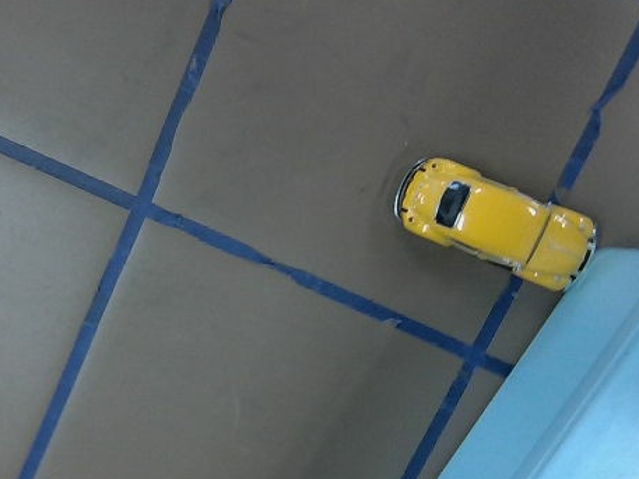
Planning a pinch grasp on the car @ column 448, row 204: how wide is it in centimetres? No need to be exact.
Roughly 4cm
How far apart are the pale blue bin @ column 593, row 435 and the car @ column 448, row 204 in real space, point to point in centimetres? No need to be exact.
Roughly 19cm
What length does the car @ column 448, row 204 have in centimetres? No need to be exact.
Roughly 12cm
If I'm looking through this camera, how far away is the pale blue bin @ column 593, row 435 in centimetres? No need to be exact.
Roughly 43cm
